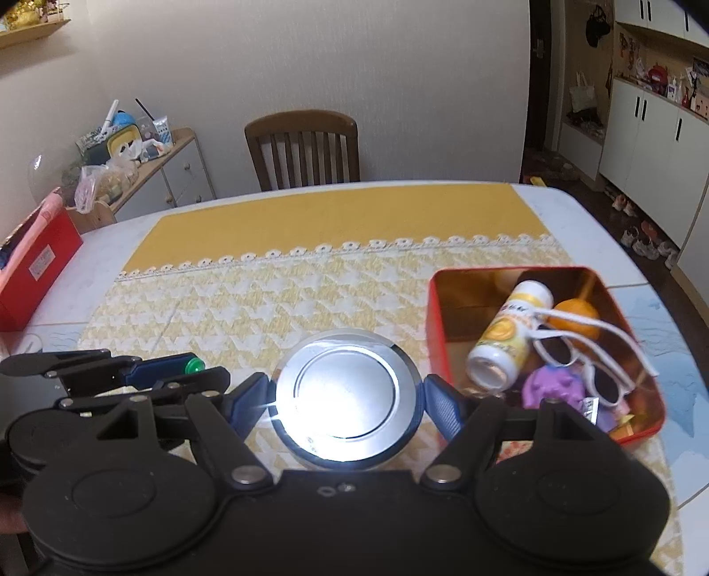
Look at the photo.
Which is farther out, the spot at pixel (108,144) or the spot at pixel (548,121)? spot at pixel (548,121)
The spot at pixel (111,201) vs the spot at pixel (630,305), which is nearer the lens? spot at pixel (630,305)
The spot at pixel (249,239) or the spot at pixel (582,480): which one is nearer the camera? spot at pixel (582,480)
depth of the spot at pixel (372,129)
Measure in cm. Number only. 108.1
How far would I have to move to get from the spot at pixel (108,144) to the spot at pixel (548,121) in a straight line? Measure in cm. Number only. 320.0
I need the actual distance from the spot at pixel (111,201) to the spot at pixel (630,305), not the on-screen one. Measure in cm. Number only. 104.8
